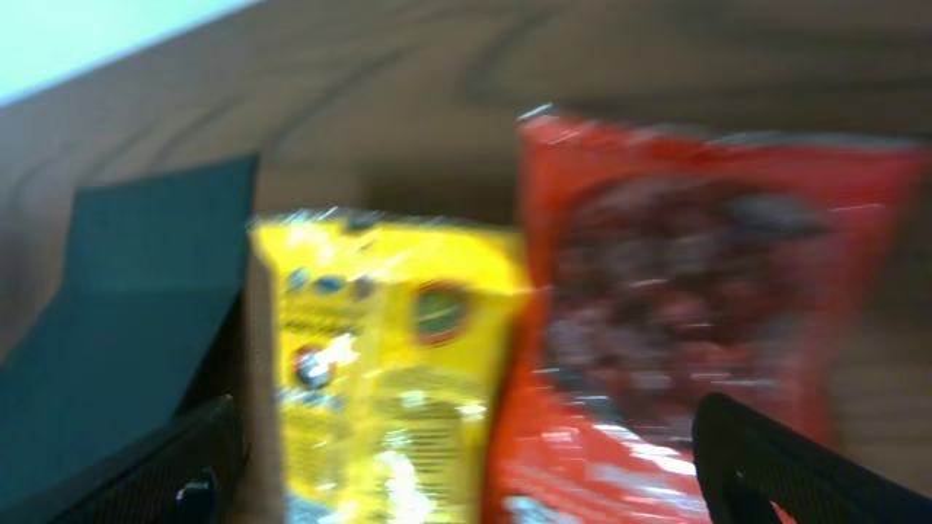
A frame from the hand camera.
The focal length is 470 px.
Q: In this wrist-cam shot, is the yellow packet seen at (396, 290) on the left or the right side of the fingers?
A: left
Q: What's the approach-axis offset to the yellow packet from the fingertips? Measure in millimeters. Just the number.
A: 83
